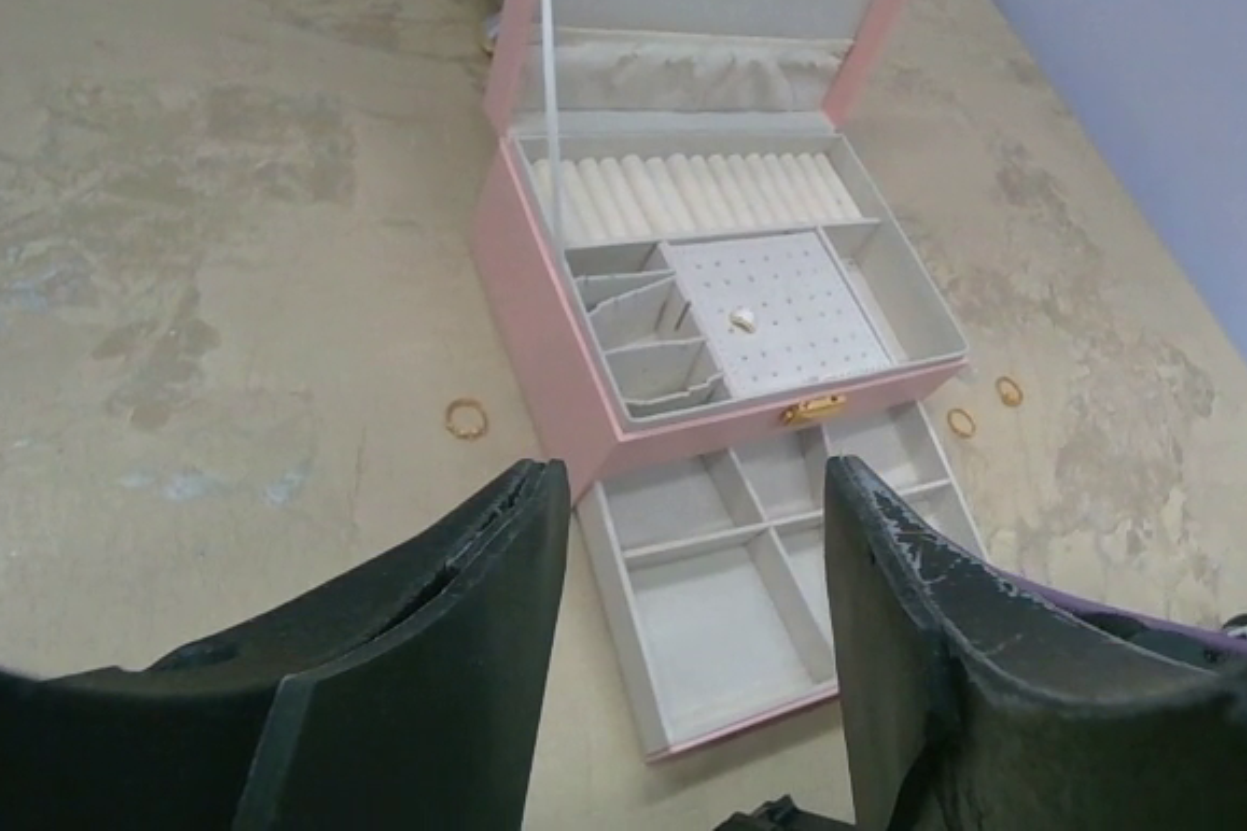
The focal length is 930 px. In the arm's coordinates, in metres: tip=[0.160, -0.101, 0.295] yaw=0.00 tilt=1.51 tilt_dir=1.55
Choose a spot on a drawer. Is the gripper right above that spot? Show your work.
Drawer: at (698, 524)
Going straight down, the gripper lands at: (397, 815)
Gap right in the image ~ 0.116 m
Gap up in the image ~ 0.143 m
Image right, in the arm's axes = (cos(yaw), sin(yaw)) = (cos(0.00), sin(0.00)) = (1.000, 0.000)
Image up, in the arm's axes = (-sin(yaw), cos(yaw)) = (0.000, 1.000)
Move = gap right * image right + gap up * image up = 0.116 * (1.000, 0.000) + 0.143 * (0.000, 1.000) = (0.116, 0.143) m
Goal = tip + move = (0.160, -0.101) + (0.116, 0.143) = (0.276, 0.042) m
Length of the move = sqrt(0.116**2 + 0.143**2) = 0.184 m
Lined up (within 0.02 m)? 0.184 >= 0.02, so no
